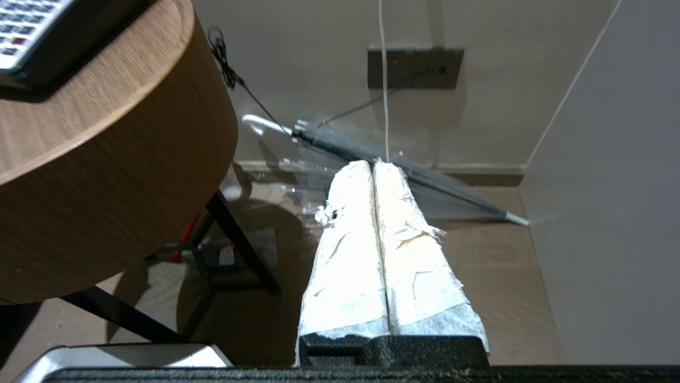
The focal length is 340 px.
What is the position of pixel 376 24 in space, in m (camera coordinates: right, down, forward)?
(0.057, -0.288, 0.576)

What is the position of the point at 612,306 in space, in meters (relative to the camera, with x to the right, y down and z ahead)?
(0.419, 0.174, 0.526)

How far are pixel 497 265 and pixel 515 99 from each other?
367mm

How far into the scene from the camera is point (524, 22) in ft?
1.82

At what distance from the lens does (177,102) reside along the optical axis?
0.32 m

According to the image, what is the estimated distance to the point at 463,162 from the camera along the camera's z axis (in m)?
0.86

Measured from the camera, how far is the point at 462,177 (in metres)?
0.89

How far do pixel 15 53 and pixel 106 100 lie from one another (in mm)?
84

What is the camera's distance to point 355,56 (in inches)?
24.78

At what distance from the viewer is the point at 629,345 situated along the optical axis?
1.607 feet

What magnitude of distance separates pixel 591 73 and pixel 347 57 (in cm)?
42.7

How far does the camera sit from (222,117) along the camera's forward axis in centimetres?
41.1

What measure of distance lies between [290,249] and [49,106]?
1.956 feet

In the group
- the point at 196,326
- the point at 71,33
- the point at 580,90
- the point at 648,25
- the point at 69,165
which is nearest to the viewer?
the point at 69,165

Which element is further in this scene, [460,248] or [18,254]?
[460,248]

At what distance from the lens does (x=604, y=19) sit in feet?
1.77

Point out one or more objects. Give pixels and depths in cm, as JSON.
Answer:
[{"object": "folded umbrella", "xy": [439, 184], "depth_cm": 80.1}]
